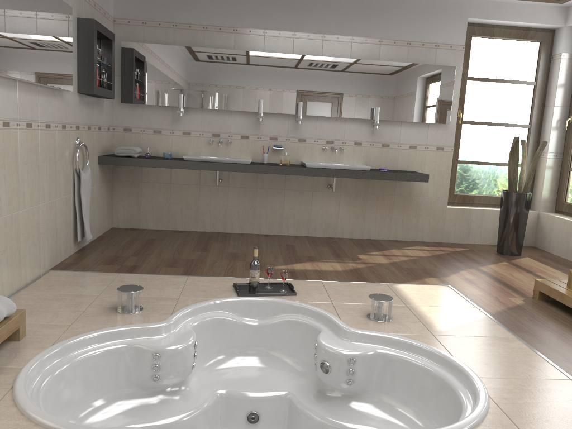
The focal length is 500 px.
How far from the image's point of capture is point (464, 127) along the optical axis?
557cm

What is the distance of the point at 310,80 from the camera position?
5.10 metres

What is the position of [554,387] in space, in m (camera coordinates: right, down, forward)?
(1.23, 0.80, 2.28)

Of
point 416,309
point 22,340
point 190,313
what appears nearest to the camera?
point 22,340

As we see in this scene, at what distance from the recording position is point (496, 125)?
18.3 feet

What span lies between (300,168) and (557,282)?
2394 mm

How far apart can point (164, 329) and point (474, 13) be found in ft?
14.9

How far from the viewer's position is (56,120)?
363 cm

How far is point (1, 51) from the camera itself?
2621mm

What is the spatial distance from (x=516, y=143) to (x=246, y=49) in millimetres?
2874

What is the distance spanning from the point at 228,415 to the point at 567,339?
202 centimetres

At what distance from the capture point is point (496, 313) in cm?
327

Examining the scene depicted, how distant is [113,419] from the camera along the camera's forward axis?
8.15 feet

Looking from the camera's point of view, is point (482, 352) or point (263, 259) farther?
point (263, 259)

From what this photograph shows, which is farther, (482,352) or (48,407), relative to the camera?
(482,352)

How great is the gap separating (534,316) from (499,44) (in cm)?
344

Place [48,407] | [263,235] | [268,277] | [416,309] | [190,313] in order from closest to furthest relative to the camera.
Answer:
[48,407]
[190,313]
[416,309]
[268,277]
[263,235]

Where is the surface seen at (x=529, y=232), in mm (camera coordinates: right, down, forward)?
(2768, 200, 5623)

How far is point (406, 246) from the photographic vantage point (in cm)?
522

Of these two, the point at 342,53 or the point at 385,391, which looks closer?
the point at 385,391

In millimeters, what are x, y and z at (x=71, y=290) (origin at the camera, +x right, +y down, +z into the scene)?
(-1383, 492, 3199)

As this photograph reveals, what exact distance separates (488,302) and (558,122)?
2998 millimetres

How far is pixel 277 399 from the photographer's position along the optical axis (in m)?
2.85
